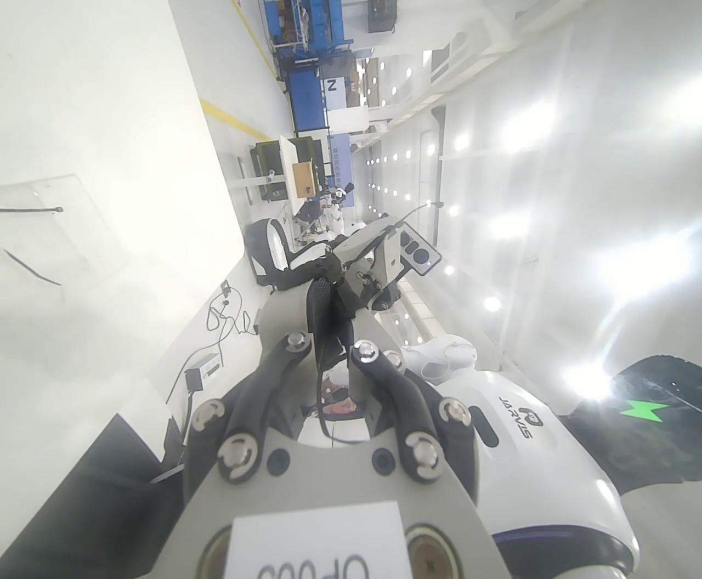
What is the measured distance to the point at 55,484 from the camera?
8.35 inches

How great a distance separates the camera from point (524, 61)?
3.787 meters

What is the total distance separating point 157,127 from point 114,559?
2.809ft

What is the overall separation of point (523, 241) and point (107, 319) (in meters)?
5.157

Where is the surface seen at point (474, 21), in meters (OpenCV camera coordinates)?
(2.313, -4.487, 4.128)

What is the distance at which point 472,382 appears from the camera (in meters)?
0.492

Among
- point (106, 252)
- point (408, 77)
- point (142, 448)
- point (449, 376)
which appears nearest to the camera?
point (106, 252)

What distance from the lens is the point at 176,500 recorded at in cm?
60.3

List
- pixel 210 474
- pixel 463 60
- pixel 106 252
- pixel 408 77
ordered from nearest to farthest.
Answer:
pixel 210 474 → pixel 106 252 → pixel 463 60 → pixel 408 77

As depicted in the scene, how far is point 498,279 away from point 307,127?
5.537m

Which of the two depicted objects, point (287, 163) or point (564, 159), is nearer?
point (287, 163)

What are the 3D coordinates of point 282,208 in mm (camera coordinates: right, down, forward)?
(-858, -1227, 3789)

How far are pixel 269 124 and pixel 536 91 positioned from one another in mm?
4163

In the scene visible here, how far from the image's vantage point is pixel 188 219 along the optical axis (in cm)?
45.9

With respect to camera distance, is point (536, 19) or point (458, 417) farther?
point (536, 19)

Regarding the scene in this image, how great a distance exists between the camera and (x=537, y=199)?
3.824 m

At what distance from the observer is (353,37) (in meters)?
4.693

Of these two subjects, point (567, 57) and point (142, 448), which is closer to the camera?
point (142, 448)

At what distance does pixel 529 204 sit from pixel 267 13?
5793 millimetres

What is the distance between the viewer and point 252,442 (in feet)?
0.210

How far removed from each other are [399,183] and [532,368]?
536.2 centimetres

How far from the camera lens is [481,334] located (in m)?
5.139

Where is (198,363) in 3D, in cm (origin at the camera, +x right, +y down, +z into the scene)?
(-84.5, 46.1, 148.5)
